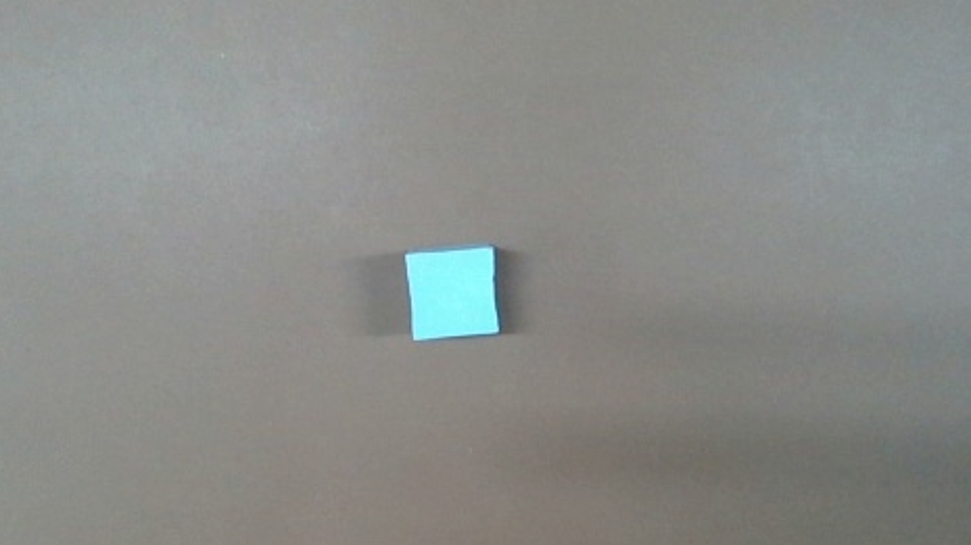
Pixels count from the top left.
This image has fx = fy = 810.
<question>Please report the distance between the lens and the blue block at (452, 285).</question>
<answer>56 centimetres</answer>
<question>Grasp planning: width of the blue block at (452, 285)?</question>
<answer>6 centimetres</answer>
